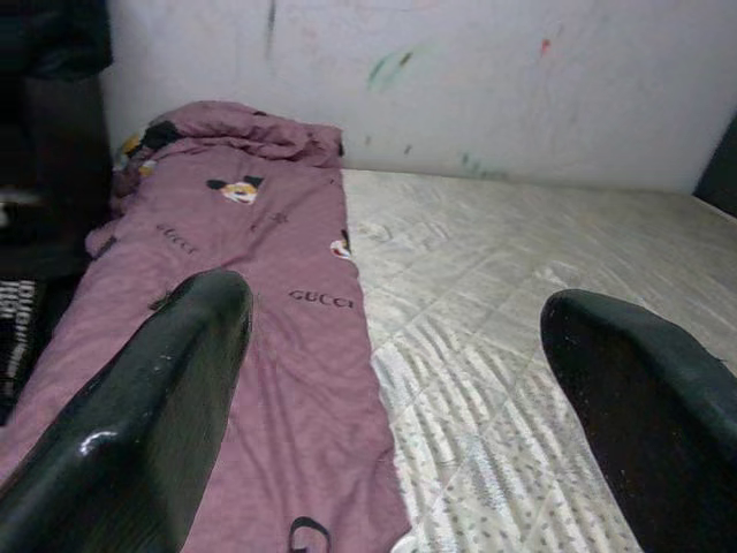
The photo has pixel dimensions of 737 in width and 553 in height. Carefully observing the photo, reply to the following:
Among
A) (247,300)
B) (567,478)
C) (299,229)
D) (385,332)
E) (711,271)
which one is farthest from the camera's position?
(711,271)

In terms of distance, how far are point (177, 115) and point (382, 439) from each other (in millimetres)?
983

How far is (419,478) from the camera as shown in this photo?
20.89 inches

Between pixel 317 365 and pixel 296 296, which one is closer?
pixel 317 365

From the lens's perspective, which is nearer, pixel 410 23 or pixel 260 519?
pixel 260 519

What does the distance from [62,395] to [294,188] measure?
0.66 metres

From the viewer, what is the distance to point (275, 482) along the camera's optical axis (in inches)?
18.96

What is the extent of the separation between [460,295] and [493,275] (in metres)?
0.12

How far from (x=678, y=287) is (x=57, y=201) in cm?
133.5

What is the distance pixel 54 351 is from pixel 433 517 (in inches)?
20.39

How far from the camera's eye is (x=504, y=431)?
60.7 centimetres

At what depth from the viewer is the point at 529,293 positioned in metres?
0.91

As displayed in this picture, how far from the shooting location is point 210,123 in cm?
116.3

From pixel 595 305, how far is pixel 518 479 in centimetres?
53.2

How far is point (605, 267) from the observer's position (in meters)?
1.06

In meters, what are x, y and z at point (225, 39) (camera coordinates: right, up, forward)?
(-0.357, 0.577, 1.148)

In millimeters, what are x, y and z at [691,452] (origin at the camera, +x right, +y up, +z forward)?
(42, -23, 60)

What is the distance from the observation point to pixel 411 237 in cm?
103.6

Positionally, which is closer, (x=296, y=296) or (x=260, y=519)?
(x=260, y=519)

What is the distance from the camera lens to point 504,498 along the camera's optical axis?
52.4 centimetres

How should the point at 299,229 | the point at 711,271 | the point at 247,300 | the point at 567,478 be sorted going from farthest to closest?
1. the point at 711,271
2. the point at 299,229
3. the point at 567,478
4. the point at 247,300

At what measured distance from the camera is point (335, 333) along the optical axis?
0.70 meters

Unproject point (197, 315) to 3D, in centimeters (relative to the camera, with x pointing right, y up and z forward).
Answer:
(-2.9, -0.7, 7.8)
